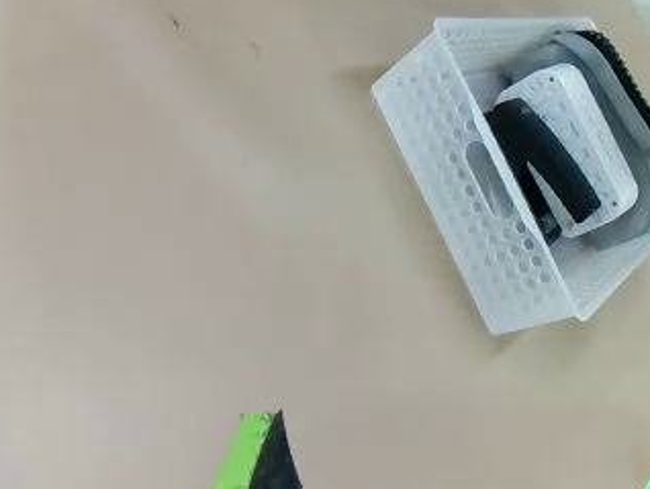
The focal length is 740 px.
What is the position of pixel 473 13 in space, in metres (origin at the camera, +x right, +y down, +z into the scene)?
(0.133, -0.212, 0.648)

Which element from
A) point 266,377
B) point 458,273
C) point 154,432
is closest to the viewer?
point 154,432

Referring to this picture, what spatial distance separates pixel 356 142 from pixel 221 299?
16.1 cm

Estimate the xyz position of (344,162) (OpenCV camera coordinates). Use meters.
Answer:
(0.012, -0.051, 0.462)

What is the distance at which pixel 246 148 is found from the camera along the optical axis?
1.352 feet

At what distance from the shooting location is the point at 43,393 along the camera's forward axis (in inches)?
11.46

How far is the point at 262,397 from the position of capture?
0.360 meters

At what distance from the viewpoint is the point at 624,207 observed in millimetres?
553

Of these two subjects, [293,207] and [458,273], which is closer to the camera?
[293,207]

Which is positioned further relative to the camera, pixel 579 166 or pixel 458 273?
pixel 579 166

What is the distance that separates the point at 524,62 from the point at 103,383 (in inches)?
18.48

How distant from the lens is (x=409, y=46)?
556mm

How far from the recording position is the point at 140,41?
0.387m

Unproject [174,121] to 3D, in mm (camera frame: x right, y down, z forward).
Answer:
(-81, -64, 385)

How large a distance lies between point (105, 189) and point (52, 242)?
0.136 ft

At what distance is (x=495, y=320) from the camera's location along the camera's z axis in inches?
19.31

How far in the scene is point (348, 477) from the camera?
0.376 meters

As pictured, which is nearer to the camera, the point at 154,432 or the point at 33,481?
the point at 33,481

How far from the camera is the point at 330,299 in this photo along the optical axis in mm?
414

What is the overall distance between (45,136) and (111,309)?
0.284ft

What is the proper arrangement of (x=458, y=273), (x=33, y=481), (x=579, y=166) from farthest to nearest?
(x=579, y=166) → (x=458, y=273) → (x=33, y=481)

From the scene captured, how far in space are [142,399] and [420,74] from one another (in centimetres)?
27.3

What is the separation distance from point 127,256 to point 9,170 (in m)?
0.068
